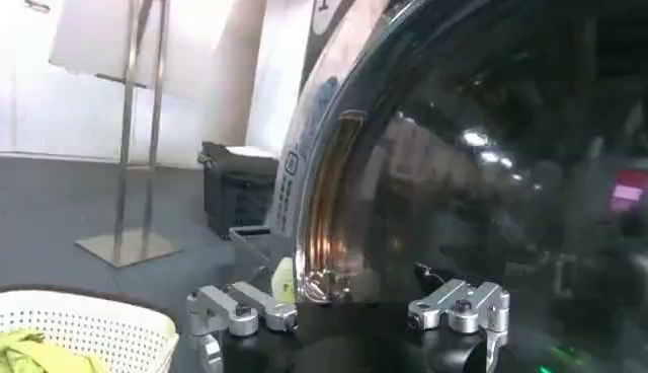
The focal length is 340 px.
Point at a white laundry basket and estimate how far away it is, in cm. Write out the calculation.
Location: (115, 330)
Edges: (78, 353), (94, 295)
Span in pixels = sqrt((94 - 78)**2 + (353 - 295)**2) = 60 px
Actual span ~ 12.1 cm
Depth = focal length * actual span / span in pixels = 340 * 12.1 / 60 = 68.6 cm
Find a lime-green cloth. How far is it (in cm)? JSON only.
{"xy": [30, 355], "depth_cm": 58.4}
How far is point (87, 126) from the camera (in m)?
2.641
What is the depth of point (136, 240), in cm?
141.7
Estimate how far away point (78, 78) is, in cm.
255.7
